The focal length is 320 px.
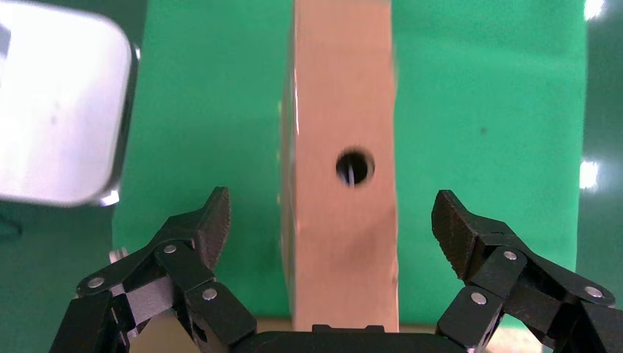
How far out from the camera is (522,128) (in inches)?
13.14

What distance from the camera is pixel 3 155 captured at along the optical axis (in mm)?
296
